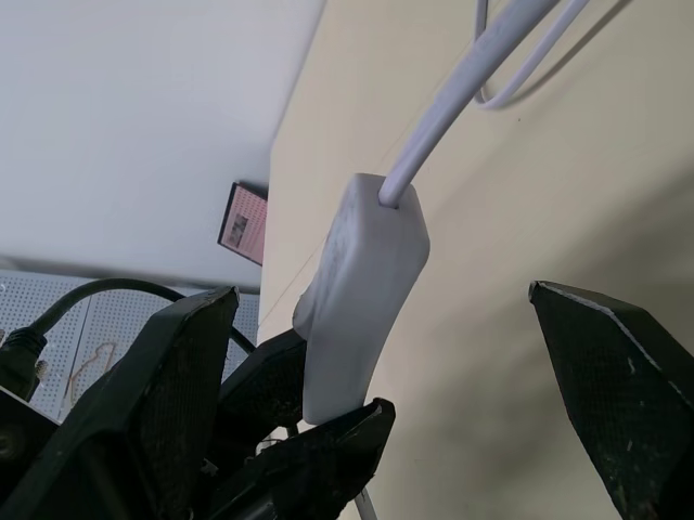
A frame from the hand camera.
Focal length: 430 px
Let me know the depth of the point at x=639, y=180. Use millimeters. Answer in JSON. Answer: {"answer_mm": 126}
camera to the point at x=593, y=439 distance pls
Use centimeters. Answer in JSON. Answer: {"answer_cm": 7.8}
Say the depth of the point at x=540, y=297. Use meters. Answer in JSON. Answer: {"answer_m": 0.098}
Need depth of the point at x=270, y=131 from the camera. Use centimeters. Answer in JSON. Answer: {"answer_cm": 70.9}
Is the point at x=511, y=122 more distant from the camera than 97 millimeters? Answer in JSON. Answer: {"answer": true}
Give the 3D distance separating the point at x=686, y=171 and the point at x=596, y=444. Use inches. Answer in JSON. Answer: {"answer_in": 3.3}
